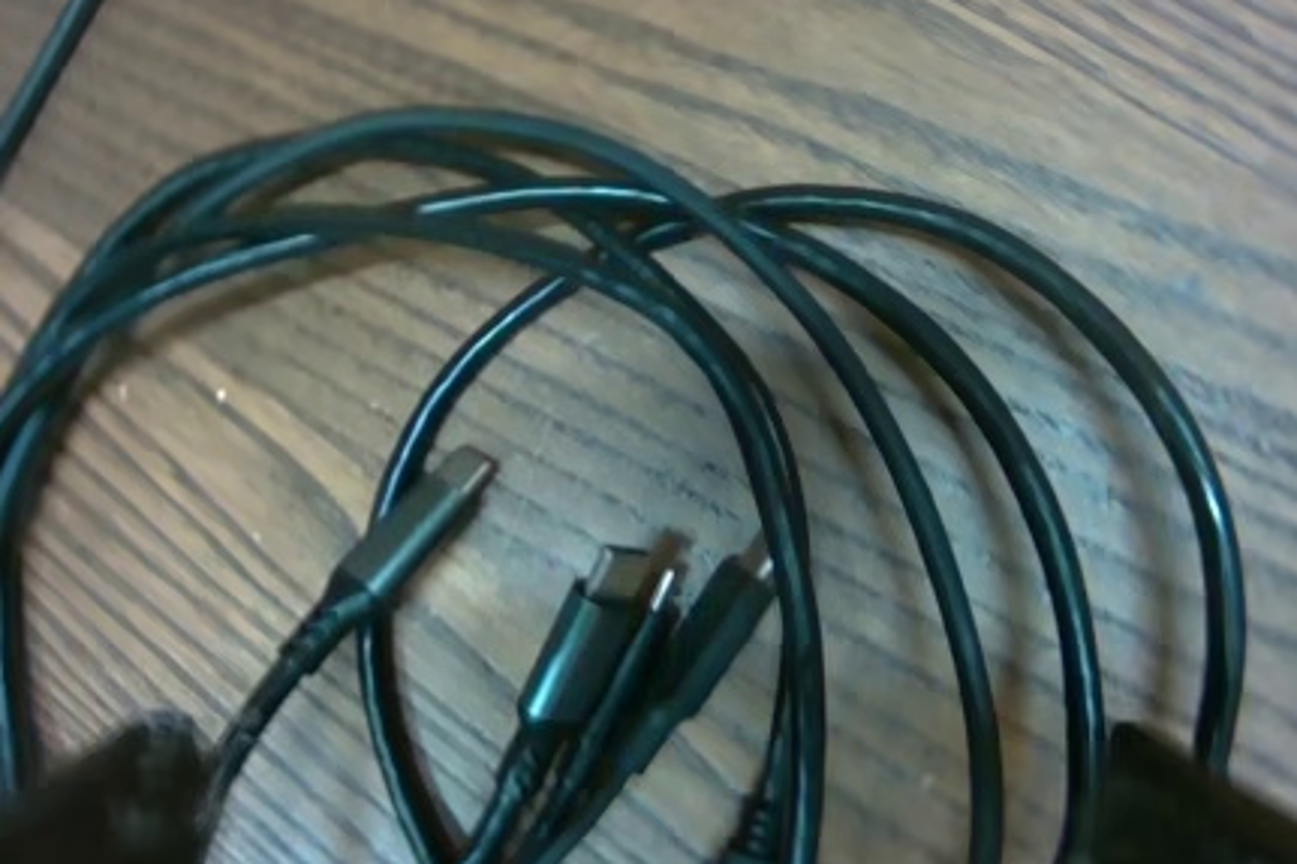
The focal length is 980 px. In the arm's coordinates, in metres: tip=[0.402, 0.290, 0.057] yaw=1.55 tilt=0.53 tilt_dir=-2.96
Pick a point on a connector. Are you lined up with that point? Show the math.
Connector: at (624, 585)
Spot straight below the gripper: (705, 675)
Offset right in the image ≈ -0.012 m
Offset up in the image ≈ 0.014 m
Image right, in the arm's axes = (cos(yaw), sin(yaw)) = (cos(1.55), sin(1.55)) = (0.021, 1.000)
Image up, in the arm's axes = (-sin(yaw), cos(yaw)) = (-1.000, 0.021)
Move = offset right × image right + offset up × image up = -0.012 × (0.021, 1.000) + 0.014 × (-1.000, 0.021) = (-0.014, -0.012) m
Target = tip + move = (0.402, 0.290) + (-0.014, -0.012) = (0.388, 0.278) m
Length of the move = √((-0.014)² + (-0.012)²) = 0.018 m
Lined up (within 0.02 m)? 0.018 < 0.02, so yes
